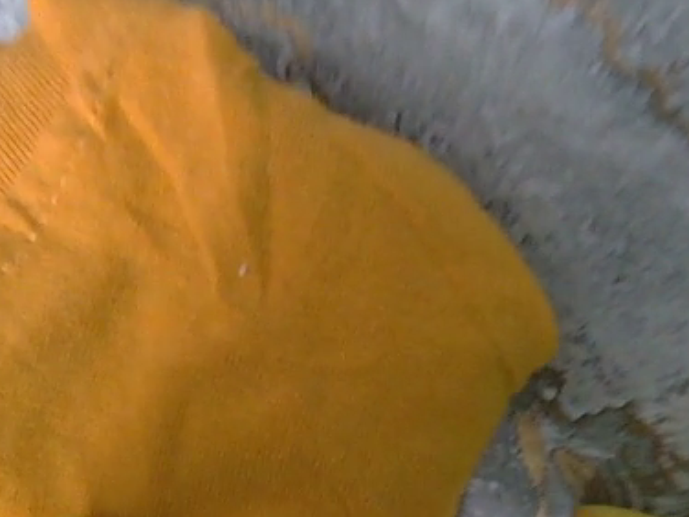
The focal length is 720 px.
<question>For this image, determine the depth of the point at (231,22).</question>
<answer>10.2 cm</answer>
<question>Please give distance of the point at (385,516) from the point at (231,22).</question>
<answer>7.0 cm</answer>
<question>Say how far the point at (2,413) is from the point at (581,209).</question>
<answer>7.6 cm</answer>
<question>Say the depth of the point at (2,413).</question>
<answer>8.7 cm</answer>
